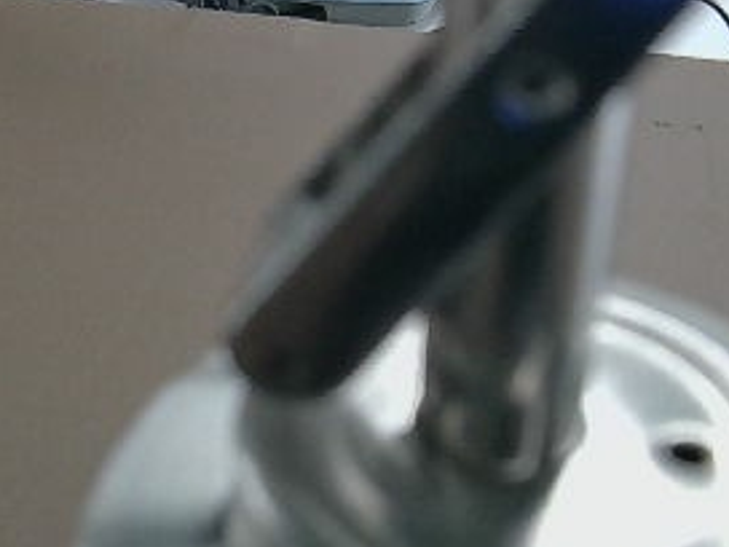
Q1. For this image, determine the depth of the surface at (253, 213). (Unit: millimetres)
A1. approx. 463 mm

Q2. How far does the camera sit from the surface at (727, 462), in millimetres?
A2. approx. 116 mm

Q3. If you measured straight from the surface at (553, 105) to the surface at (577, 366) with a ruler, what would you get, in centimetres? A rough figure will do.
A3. approx. 3 cm

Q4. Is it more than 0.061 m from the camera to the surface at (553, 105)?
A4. yep

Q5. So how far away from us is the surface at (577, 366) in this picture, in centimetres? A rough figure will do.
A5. approx. 11 cm

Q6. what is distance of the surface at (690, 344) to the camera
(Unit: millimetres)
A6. approx. 130 mm

